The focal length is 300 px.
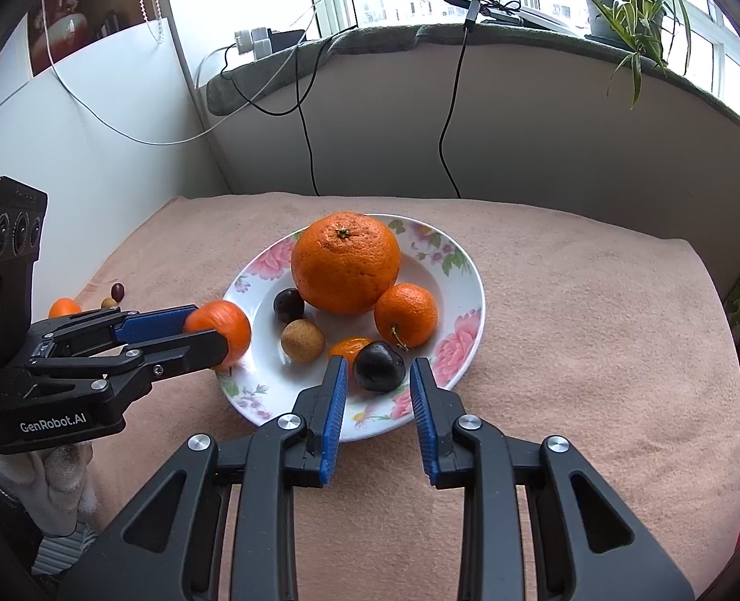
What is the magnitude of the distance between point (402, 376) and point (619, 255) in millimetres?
227

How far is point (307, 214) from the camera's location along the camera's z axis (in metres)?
0.310

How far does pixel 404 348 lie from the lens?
6.58 inches

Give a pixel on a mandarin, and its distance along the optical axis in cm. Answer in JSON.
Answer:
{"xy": [406, 314], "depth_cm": 15.9}

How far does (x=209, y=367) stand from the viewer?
0.408 ft

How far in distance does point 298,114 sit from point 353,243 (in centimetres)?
35.5

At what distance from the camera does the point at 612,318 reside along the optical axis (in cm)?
16.2

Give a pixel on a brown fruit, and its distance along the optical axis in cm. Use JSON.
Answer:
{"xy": [302, 341], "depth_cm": 17.2}

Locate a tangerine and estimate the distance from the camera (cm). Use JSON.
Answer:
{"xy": [229, 324], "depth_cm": 14.2}

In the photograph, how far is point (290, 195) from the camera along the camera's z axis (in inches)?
13.92

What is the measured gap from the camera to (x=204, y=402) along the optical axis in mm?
178

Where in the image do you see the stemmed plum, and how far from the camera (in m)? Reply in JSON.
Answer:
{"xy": [379, 367], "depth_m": 0.145}

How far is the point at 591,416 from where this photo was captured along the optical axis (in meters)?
0.126

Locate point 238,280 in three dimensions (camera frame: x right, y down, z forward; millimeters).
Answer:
(-100, -15, 211)

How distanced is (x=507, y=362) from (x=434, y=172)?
0.321 m

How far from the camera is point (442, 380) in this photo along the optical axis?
137mm

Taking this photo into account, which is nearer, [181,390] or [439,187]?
[181,390]

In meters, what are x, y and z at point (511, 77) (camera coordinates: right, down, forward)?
(0.173, -0.270, 0.256)

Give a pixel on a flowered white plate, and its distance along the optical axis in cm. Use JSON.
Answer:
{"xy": [463, 275], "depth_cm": 17.8}

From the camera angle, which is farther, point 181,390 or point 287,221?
point 287,221

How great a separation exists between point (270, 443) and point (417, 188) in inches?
16.66

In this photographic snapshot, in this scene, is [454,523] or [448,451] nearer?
[448,451]
